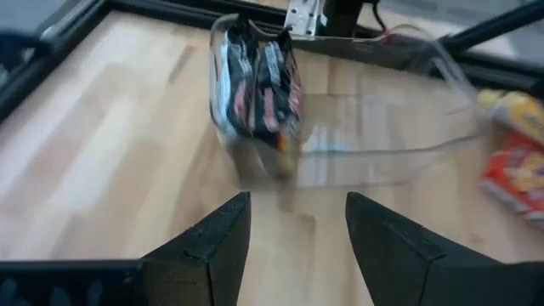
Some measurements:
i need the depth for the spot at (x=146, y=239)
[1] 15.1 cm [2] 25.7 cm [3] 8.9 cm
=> 2
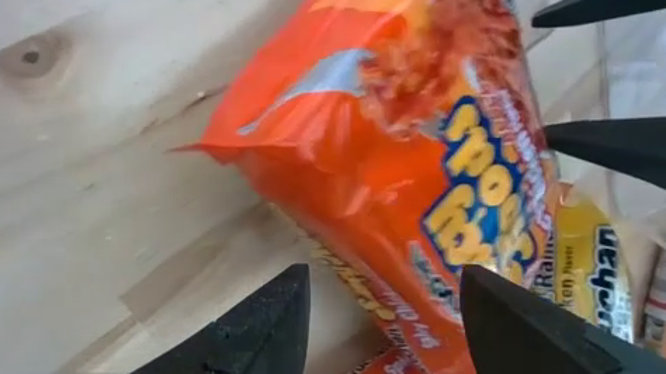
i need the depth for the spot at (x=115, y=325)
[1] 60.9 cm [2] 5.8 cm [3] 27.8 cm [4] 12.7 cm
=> 4
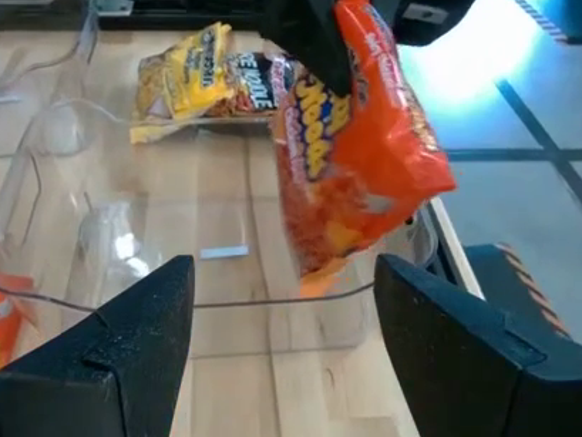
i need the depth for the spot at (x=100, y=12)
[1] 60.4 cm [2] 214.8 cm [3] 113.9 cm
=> 1
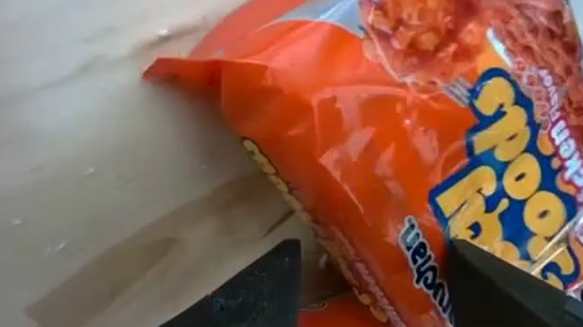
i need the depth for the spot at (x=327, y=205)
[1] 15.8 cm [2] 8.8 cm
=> 2
